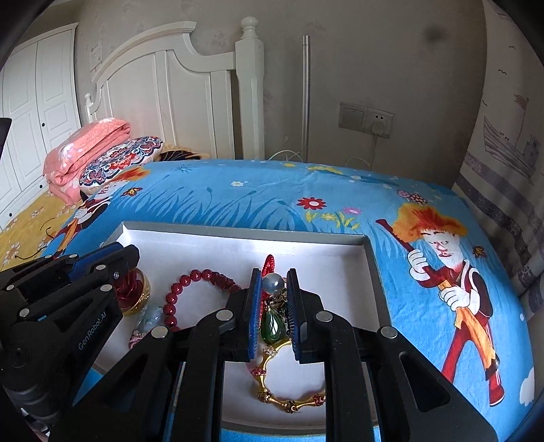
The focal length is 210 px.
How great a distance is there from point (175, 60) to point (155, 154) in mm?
425

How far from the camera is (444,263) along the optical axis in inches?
7.80

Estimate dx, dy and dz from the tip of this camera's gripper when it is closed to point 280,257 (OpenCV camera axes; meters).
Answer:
(0.006, -0.004, 0.081)

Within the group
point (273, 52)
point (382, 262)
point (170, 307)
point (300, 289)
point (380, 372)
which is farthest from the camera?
point (273, 52)

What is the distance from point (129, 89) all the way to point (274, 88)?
0.834 meters

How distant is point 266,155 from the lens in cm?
78.5

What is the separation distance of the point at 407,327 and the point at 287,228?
177 mm

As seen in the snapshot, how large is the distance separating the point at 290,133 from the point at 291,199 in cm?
48.8

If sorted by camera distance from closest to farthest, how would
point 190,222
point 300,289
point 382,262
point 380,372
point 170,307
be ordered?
point 380,372 → point 300,289 → point 170,307 → point 382,262 → point 190,222

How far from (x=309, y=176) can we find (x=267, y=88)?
0.481 m

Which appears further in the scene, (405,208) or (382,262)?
(405,208)

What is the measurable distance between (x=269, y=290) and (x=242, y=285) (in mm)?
71

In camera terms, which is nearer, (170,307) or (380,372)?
(380,372)

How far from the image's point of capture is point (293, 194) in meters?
0.316

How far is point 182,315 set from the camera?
0.535ft

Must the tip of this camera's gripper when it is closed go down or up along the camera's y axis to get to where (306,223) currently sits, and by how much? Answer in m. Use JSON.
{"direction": "up", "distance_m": 0.038}

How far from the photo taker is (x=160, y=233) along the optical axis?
0.722ft

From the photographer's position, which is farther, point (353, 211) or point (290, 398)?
point (353, 211)

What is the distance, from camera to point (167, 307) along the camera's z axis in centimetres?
15.8

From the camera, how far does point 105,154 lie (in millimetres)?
618

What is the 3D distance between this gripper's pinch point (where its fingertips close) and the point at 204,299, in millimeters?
86

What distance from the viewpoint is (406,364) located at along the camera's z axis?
49 mm

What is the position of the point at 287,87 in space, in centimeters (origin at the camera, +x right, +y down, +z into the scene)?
(4.7, -46.3, 59.8)

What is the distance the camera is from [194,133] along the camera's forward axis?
2.584 feet

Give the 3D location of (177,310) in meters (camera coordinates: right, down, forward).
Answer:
(-0.088, 0.078, 0.166)

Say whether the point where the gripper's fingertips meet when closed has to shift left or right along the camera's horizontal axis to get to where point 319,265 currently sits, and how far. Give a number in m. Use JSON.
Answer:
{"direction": "right", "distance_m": 0.044}

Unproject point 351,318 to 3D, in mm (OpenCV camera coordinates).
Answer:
(67, 80, 159)
